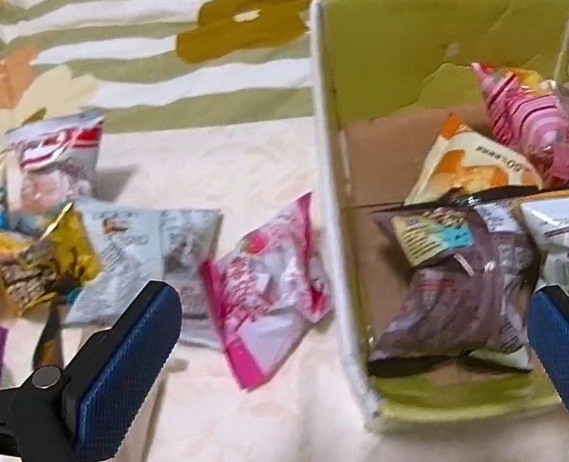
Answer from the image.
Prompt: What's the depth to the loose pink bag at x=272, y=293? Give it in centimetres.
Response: 28.9 centimetres

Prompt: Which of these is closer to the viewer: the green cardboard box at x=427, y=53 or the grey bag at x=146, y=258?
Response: the grey bag

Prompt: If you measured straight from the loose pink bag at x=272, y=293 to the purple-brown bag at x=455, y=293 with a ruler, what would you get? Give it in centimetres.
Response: 11.9 centimetres

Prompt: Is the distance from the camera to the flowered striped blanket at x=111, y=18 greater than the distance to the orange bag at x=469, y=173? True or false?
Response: true

